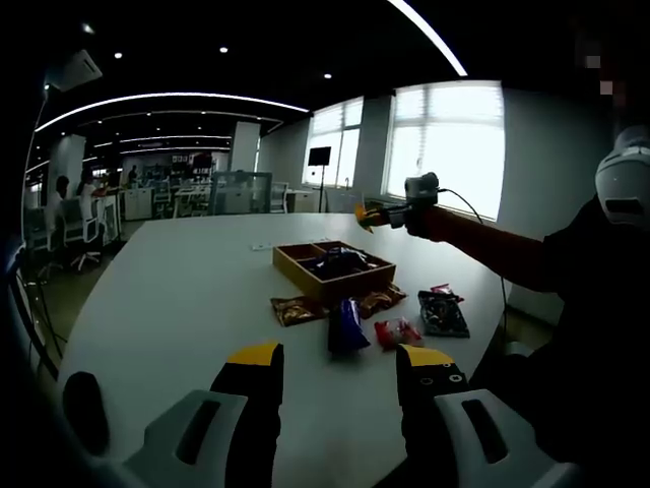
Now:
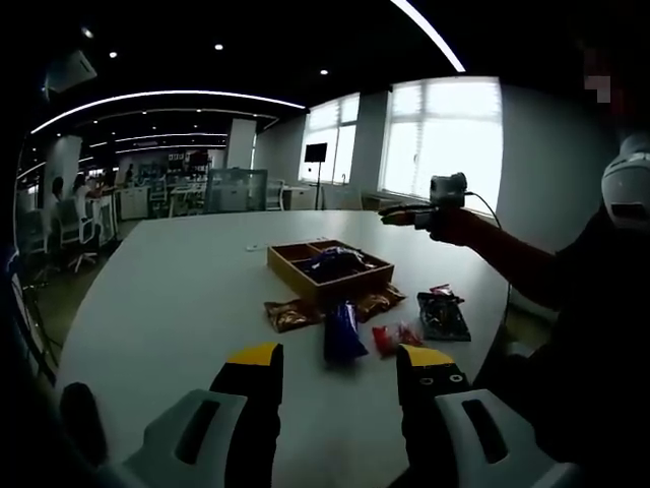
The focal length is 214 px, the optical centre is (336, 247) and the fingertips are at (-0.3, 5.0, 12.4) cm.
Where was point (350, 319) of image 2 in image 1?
[353, 314]
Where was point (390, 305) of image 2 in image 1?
[392, 302]
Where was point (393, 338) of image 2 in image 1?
[394, 332]
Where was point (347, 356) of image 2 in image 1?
[351, 348]
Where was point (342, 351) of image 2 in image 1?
[346, 344]
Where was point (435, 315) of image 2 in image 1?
[435, 313]
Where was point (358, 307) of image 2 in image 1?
[360, 304]
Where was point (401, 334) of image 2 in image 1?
[402, 330]
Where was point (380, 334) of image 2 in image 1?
[382, 329]
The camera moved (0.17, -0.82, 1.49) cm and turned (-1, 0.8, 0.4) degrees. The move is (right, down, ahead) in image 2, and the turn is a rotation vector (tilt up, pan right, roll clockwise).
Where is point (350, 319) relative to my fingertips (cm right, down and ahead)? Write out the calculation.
In image 1: (353, 314)
Lens distortion: small
Corrected for the turn = (353, 314) rotated by (1, -0.8, -0.4) degrees = (350, 310)
Shift in y = 310 − 319 = -9 px, too small to triangulate
Depth by eye ≈ 25.5 cm
Right of the camera ≈ 1.7 cm
Down from the camera ≈ 9.0 cm
From the fingertips = (right, down, depth) − fingertips = (1.7, 9.0, 25.5) − (-0.3, 5.0, 12.4) = (2.0, 4.0, 13.1) cm
Is that point where the fingertips would close? no
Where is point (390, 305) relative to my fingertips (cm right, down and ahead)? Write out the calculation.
In image 1: (392, 302)
Lens distortion: small
Corrected for the turn = (392, 302) rotated by (1, -0.8, -0.4) degrees = (389, 297)
Shift in y = 297 − 305 = -8 px, too small to triangulate
Depth by eye ≈ 36.7 cm
Right of the camera ≈ 9.7 cm
Down from the camera ≈ 10.4 cm
From the fingertips = (right, down, depth) − fingertips = (9.7, 10.4, 36.7) − (-0.3, 5.0, 12.4) = (10.0, 5.4, 24.3) cm
Is that point where the fingertips would close? no
